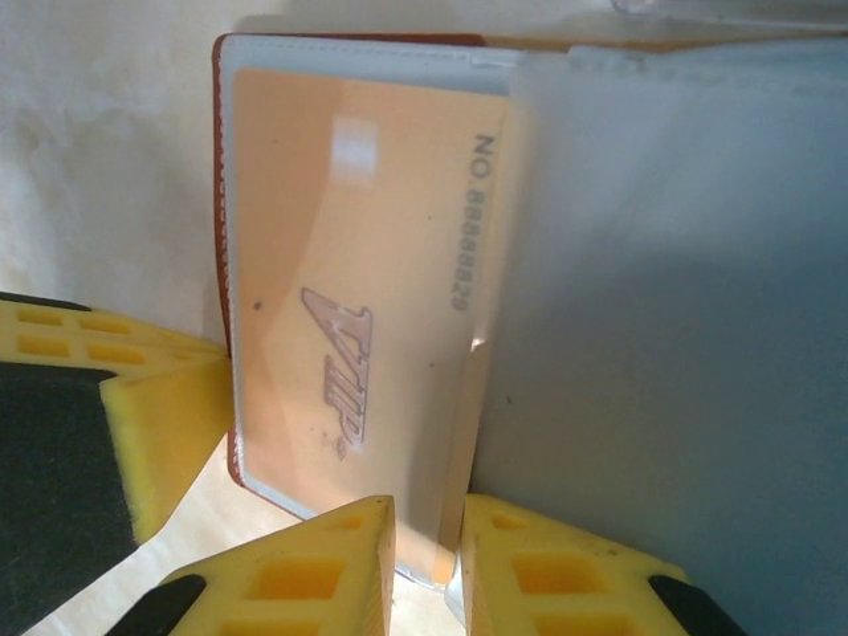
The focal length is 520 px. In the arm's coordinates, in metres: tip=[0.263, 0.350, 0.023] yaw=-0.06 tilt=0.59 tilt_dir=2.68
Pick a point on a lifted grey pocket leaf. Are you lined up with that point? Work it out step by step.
Lifted grey pocket leaf: pixel (676, 292)
Spot straight below the gripper: (428, 519)
Error right in the image: about 0.035 m
Error up in the image: about 0.044 m
Image right, in the arm's axes = (cos(yaw), sin(yaw)) = (cos(-0.06), sin(-0.06)) = (0.998, -0.060)
Image up, in the arm's axes = (-sin(yaw), cos(yaw)) = (0.060, 0.998)
Move = error right * image right + error up * image up = 0.035 * (0.998, -0.060) + 0.044 * (0.060, 0.998) = (0.038, 0.042) m
Goal = tip + move = (0.263, 0.350) + (0.038, 0.042) = (0.301, 0.392) m
Length of the move = sqrt(0.038^2 + 0.042^2) = 0.057 m
Lined up (within 0.02 m)? 0.057 >= 0.02, so no
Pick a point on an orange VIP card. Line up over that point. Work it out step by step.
Orange VIP card: pixel (351, 305)
Spot straight below the gripper: (428, 519)
Error right in the image: about -0.015 m
Error up in the image: about 0.037 m
Image right, in the arm's axes = (cos(yaw), sin(yaw)) = (cos(-0.06), sin(-0.06)) = (0.998, -0.060)
Image up, in the arm's axes = (-sin(yaw), cos(yaw)) = (0.060, 0.998)
Move = error right * image right + error up * image up = -0.015 * (0.998, -0.060) + 0.037 * (0.060, 0.998) = (-0.013, 0.038) m
Goal = tip + move = (0.263, 0.350) + (-0.013, 0.038) = (0.250, 0.388) m
Length of the move = sqrt((-0.013)^2 + 0.038^2) = 0.040 m
Lined up before the move (within 0.02 m)? 0.040 >= 0.02, so no
